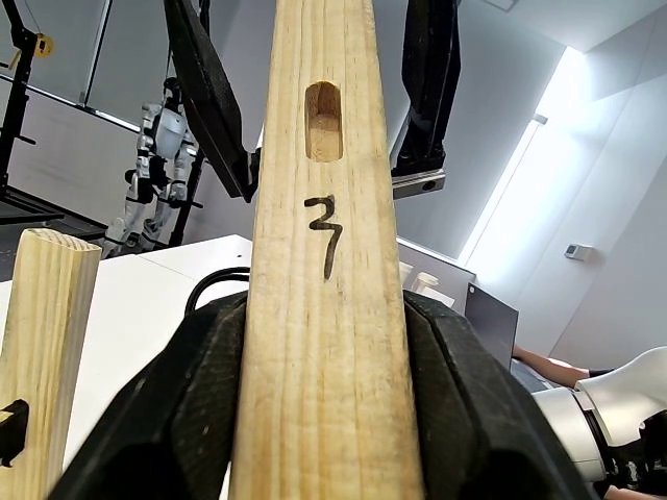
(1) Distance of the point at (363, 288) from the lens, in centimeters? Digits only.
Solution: 7.7
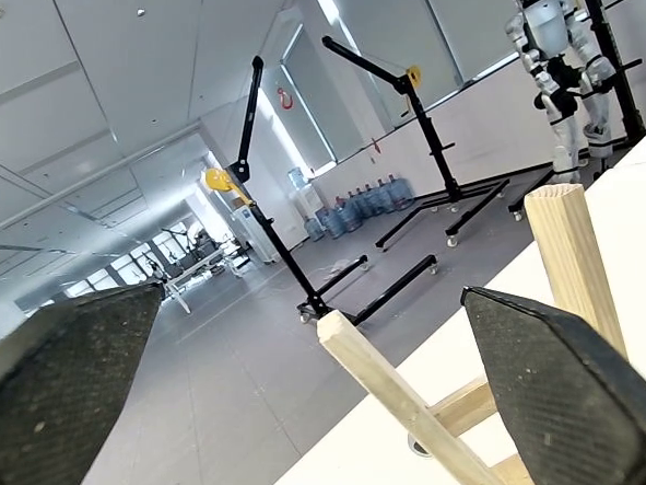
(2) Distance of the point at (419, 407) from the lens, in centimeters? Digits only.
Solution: 20.9
